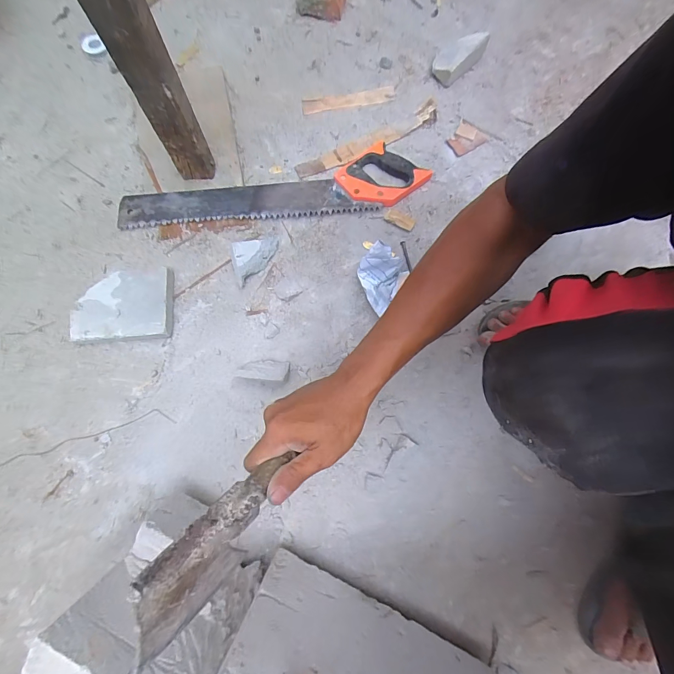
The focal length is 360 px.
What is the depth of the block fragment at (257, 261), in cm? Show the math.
Opposite edges: (243, 240), (243, 286)
Physical size ≈ 7.8 cm
Size in pixels = 286 - 240 = 46 px
Depth = focal length · physical size / size in pixels = 360 · 7.8 / 46 = 61.0 cm
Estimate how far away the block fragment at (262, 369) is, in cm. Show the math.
Opposite edges: (237, 369), (289, 371)
Physical size ≈ 8.2 cm
Size in pixels = √((289 - 237)² + (371 - 369)²) = 52 px
Depth = focal length · physical size / size in pixels = 360 · 8.2 / 52 = 56.8 cm
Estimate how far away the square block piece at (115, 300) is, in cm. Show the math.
Opposite edges: (71, 310), (174, 305)
Physical size ≈ 17.1 cm
Size in pixels = √((174 - 71)² + (310 - 305)²) = 103 px
Depth = focal length · physical size / size in pixels = 360 · 17.1 / 103 = 59.8 cm
